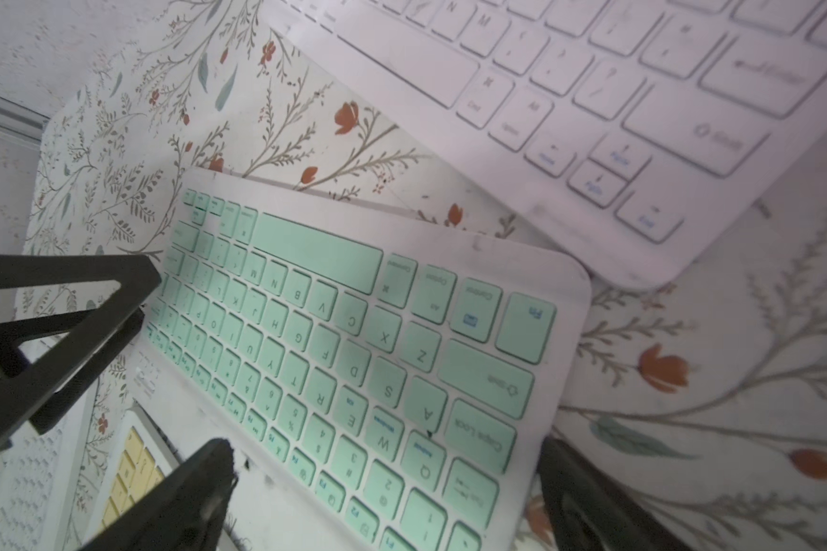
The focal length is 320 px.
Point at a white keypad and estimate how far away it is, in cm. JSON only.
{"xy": [612, 84], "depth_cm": 10.2}
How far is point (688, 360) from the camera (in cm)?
8.6
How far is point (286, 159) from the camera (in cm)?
17.8
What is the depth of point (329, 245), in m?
0.154
